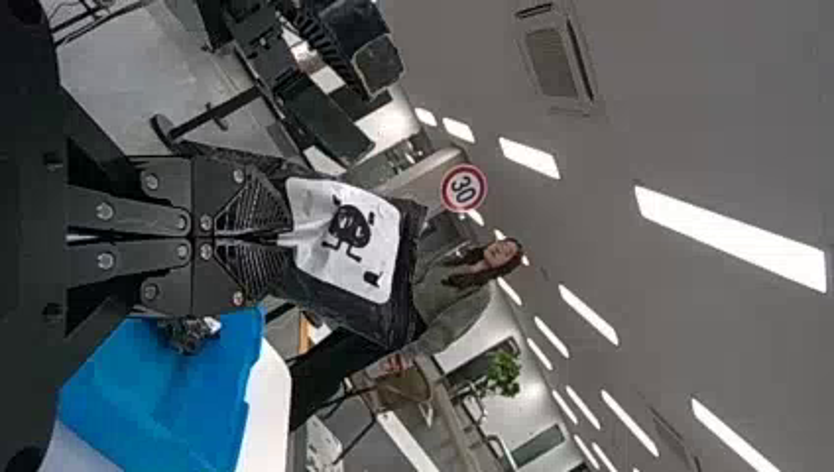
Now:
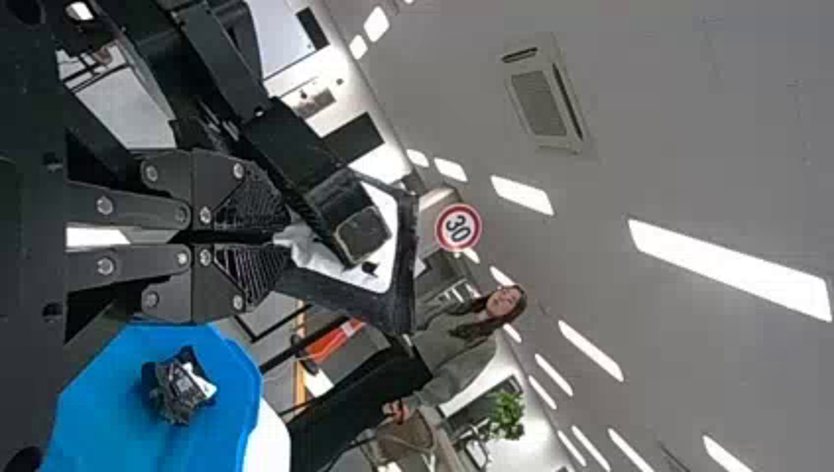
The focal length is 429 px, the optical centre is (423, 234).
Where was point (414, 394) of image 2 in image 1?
[410, 344]
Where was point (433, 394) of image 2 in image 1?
[428, 343]
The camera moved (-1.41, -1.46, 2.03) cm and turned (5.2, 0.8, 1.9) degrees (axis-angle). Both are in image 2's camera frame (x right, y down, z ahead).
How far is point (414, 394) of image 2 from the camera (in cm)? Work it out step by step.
Same point in image 1: (410, 344)
Lens distortion: small
Corrected for the turn = (410, 344) rotated by (-5.2, -0.8, -1.9) degrees = (408, 387)
Shift in y = 387 - 394 = -7 px, too small to triangulate
Depth ≈ 217.8 cm
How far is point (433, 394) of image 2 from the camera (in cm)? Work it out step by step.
Same point in image 1: (428, 343)
Lens distortion: small
Corrected for the turn = (428, 343) rotated by (-5.2, -0.8, -1.9) degrees = (426, 385)
Shift in y = 385 - 394 = -9 px, too small to triangulate
Depth ≈ 220.4 cm
